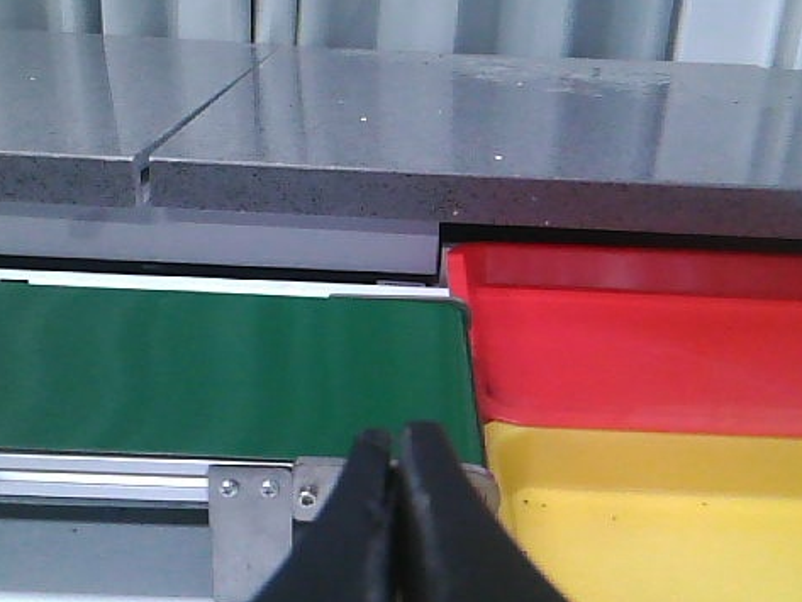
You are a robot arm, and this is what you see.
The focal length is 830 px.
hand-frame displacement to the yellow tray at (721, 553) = right by 14.5 centimetres, down by 18.8 centimetres, forward by 21.6 centimetres
